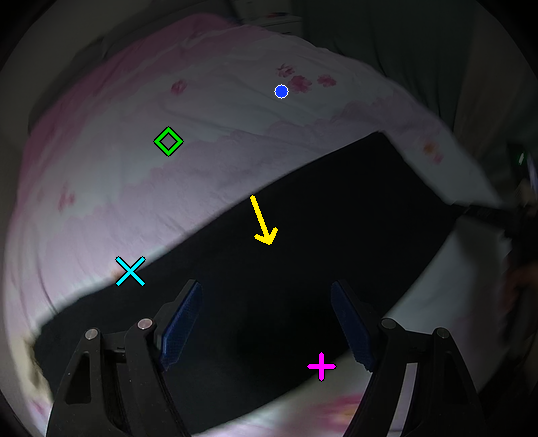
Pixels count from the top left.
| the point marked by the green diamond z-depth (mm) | 298 |
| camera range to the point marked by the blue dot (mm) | 313 |
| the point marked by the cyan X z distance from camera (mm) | 240 |
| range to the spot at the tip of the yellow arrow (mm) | 226 |
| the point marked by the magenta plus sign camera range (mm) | 174 |
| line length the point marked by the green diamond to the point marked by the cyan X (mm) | 215 |
